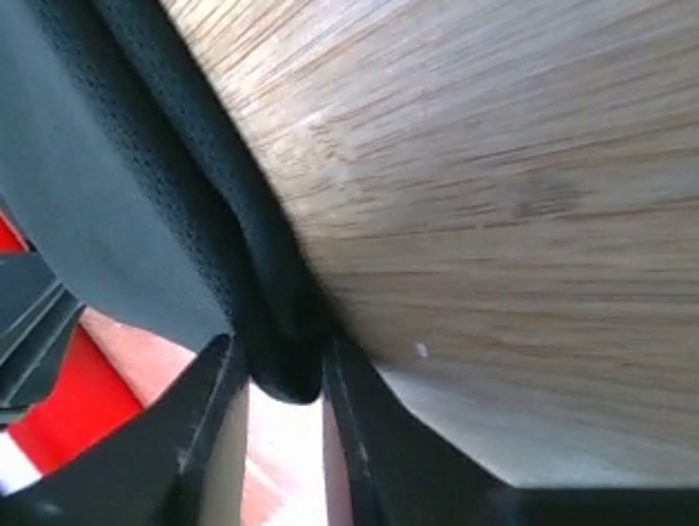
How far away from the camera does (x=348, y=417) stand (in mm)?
107

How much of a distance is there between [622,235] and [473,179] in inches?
0.68

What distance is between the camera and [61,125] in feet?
0.516

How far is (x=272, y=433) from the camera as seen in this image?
25.3 centimetres

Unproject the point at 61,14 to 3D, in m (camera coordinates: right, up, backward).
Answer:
(-0.041, 0.036, -0.122)

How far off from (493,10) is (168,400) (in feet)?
0.220

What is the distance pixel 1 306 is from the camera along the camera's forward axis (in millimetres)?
310

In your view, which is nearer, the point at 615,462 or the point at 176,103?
the point at 615,462

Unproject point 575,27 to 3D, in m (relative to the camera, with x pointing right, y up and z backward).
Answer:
(0.016, 0.017, -0.063)

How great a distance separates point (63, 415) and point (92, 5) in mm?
474

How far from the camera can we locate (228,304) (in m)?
0.141

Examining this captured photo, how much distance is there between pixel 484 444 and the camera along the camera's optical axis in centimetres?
12.9

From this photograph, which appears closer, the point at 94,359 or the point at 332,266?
the point at 332,266

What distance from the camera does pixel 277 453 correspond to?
26.8 cm

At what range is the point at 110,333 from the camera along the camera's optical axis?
0.469 metres

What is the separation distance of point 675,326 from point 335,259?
6.2 centimetres

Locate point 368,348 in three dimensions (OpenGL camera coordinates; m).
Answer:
(0.003, -0.014, -0.144)

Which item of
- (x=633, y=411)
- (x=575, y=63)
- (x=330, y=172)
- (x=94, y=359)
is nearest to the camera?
(x=575, y=63)

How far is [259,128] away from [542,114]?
56 millimetres

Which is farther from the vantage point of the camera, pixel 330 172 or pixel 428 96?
pixel 330 172

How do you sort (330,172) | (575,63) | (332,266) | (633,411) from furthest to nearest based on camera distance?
(332,266)
(330,172)
(633,411)
(575,63)

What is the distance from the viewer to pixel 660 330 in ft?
0.258
